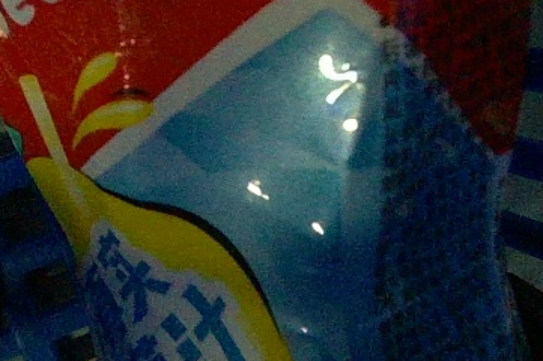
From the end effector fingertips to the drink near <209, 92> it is 53 mm.
